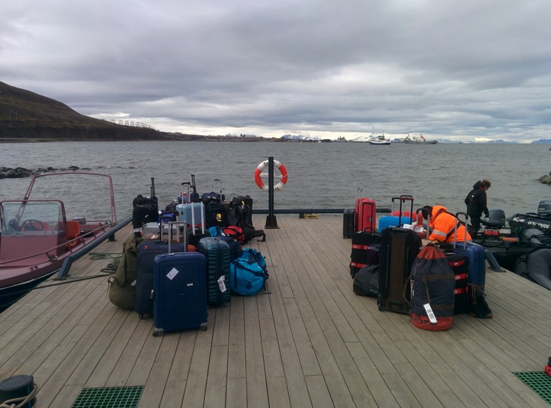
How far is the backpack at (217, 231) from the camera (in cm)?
677.3
